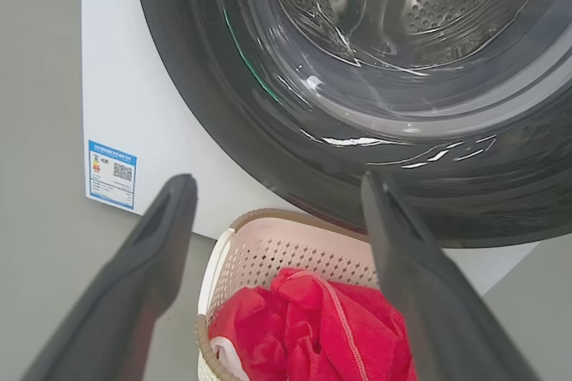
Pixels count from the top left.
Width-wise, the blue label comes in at 7 cm.
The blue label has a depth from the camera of 60 cm.
